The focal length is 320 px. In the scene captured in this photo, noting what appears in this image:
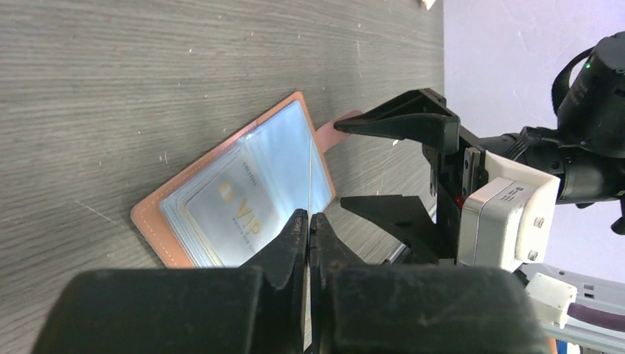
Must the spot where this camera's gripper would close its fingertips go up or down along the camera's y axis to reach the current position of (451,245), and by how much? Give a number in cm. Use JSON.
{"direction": "down", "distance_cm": 3.1}

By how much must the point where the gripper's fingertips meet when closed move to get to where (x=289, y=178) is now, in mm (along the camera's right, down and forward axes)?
(-15, -18, 91)

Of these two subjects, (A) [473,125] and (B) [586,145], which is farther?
(A) [473,125]

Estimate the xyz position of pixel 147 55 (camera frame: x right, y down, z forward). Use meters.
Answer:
(-0.083, -0.062, 0.159)

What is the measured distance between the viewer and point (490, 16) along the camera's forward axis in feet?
1.930

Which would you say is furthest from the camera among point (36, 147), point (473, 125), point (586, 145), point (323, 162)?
point (473, 125)

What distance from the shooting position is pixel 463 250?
16.9cm

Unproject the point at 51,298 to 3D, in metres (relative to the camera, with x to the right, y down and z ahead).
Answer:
(-0.109, 0.050, 0.132)

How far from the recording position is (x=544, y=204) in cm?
15.7

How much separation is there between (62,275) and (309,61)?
0.222 m

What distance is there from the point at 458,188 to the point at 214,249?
175 mm

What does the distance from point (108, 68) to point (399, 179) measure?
15.23 inches

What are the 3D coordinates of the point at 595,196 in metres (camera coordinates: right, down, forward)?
(0.198, 0.012, 0.220)

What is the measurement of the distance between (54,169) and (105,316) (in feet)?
0.436

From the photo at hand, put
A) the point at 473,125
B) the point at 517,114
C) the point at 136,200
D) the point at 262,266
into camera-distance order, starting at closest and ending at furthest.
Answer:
the point at 262,266 → the point at 136,200 → the point at 517,114 → the point at 473,125

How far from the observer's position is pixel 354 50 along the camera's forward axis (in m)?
0.333

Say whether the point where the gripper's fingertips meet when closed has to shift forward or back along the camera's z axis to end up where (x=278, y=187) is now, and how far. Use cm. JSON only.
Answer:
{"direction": "forward", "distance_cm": 8.0}

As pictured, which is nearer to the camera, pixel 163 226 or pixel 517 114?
pixel 163 226

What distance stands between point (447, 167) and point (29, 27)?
0.251m

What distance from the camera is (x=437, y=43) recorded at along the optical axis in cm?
58.8

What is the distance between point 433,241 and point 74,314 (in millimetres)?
249

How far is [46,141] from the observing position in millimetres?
128

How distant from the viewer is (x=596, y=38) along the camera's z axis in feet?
1.713

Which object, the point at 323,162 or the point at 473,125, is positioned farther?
the point at 473,125

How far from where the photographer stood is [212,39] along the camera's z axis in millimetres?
190

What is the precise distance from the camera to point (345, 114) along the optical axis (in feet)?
1.056

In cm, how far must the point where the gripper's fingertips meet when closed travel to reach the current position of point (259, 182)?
7.3
